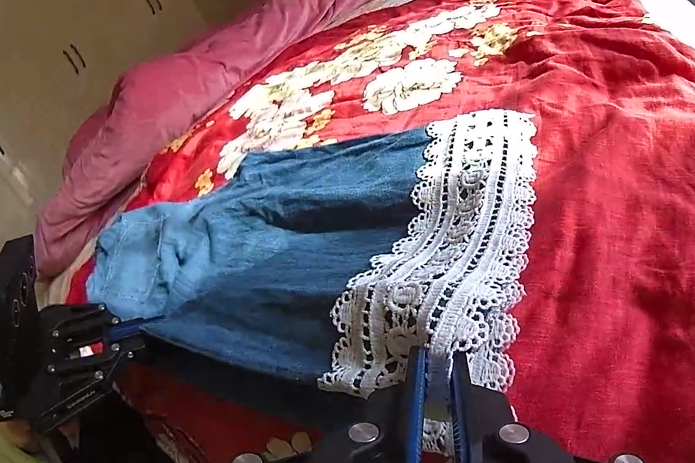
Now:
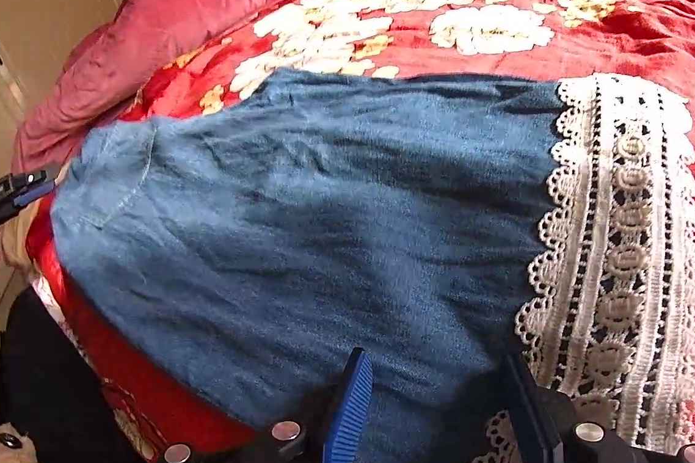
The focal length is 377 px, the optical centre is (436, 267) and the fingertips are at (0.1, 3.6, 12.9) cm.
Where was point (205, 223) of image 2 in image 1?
[209, 281]
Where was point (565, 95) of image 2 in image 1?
[431, 131]
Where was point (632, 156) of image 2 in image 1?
[476, 163]
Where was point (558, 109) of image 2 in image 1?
[426, 141]
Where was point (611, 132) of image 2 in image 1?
[461, 149]
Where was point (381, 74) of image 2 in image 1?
[324, 144]
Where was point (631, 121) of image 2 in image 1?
[478, 139]
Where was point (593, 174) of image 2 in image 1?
[444, 182]
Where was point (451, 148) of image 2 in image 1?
[352, 191]
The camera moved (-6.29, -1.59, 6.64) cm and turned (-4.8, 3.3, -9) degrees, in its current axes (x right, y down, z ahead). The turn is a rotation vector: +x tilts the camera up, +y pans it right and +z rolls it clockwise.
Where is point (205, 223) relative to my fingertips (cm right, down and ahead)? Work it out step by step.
Match in image 1: (209, 281)
Lens distortion: too large to triangulate
Depth ≈ 18.6 cm
Right of the camera ≈ -13.3 cm
Down from the camera ≈ -2.5 cm
From the fingertips = (right, down, depth) - fingertips = (-13.3, -2.5, 18.6) - (0.1, 3.6, 12.9) = (-13.4, -6.1, 5.7) cm
Between the fingers? no
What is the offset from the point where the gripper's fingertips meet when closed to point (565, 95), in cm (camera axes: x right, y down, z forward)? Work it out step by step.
Match in image 1: (431, 131)
Lens distortion: too large to triangulate
Depth ≈ 16.0 cm
Right of the camera ≈ 6.2 cm
Down from the camera ≈ -8.3 cm
From the fingertips = (right, down, depth) - fingertips = (6.2, -8.3, 16.0) - (0.1, 3.6, 12.9) = (6.1, -11.9, 3.1) cm
Between the fingers? no
